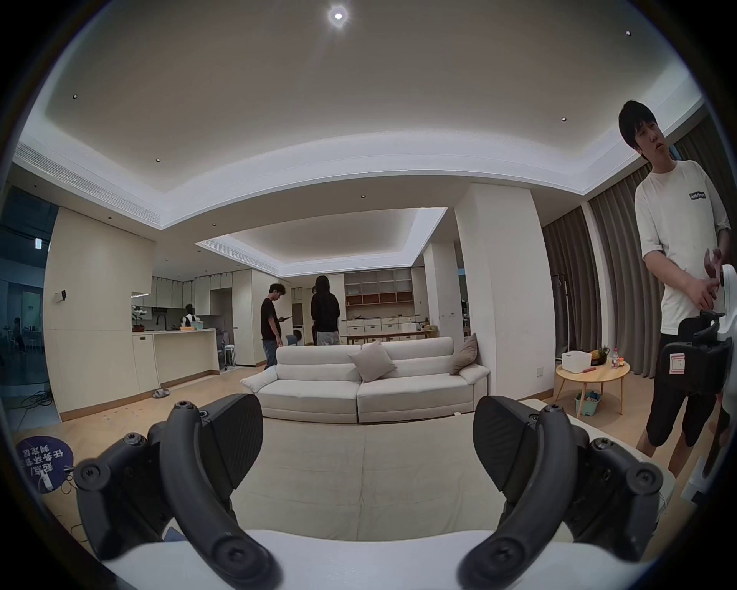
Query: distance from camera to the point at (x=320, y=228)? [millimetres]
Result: 3790 millimetres
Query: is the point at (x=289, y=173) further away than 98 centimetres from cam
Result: Yes
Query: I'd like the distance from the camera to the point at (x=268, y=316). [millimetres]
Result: 2879 millimetres
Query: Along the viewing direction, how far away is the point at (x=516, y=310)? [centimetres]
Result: 180.7 centimetres
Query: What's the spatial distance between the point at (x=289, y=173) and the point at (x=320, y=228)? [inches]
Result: 73.9 inches
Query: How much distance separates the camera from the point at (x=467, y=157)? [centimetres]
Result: 185.7 centimetres
